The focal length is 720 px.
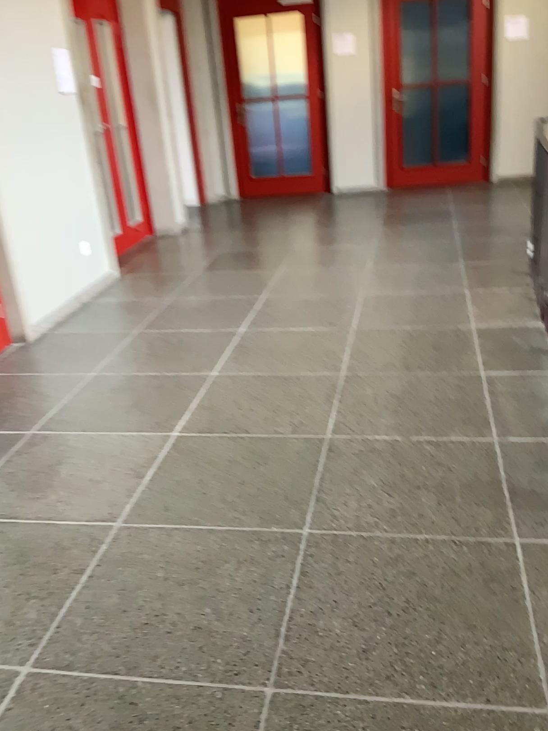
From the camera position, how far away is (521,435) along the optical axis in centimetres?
294

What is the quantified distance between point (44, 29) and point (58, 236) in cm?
135

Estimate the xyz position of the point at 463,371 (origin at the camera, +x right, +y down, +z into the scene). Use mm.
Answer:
(943, 29, 3575)

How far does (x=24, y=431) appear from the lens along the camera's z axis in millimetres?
3364

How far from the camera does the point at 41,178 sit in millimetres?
4800

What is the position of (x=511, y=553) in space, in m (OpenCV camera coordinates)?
(0.75, 0.59, 2.27)

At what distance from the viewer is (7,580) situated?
7.75ft

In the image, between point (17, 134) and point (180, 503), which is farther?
point (17, 134)

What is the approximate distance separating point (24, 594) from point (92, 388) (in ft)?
5.26

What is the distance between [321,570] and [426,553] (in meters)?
0.34

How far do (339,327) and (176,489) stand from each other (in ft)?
6.04

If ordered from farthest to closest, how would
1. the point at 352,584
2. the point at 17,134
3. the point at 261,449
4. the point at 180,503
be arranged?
the point at 17,134 > the point at 261,449 > the point at 180,503 > the point at 352,584

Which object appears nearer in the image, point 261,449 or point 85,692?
point 85,692

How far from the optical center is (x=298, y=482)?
277 centimetres

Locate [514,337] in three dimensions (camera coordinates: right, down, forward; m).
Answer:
(1.32, -0.15, 3.94)

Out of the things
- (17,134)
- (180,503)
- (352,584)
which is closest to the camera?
(352,584)

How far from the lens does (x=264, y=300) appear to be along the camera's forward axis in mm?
4899

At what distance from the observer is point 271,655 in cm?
197

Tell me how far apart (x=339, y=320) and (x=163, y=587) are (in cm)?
247

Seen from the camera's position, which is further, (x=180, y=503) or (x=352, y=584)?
(x=180, y=503)

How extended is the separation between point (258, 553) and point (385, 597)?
46cm

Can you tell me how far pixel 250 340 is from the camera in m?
4.22

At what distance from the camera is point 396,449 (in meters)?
2.92
